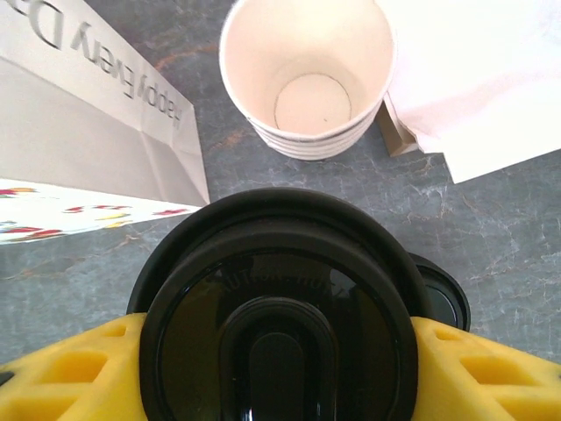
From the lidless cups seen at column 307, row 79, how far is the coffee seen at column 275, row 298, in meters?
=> 0.225 meters
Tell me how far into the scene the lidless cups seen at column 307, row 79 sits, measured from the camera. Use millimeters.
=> 270 millimeters
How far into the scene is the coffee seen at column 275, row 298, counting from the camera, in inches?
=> 3.3 inches
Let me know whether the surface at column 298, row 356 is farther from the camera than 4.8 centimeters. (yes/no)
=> yes
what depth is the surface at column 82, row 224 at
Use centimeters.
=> 28.3 centimeters
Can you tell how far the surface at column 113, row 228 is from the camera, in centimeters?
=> 36.3 centimeters
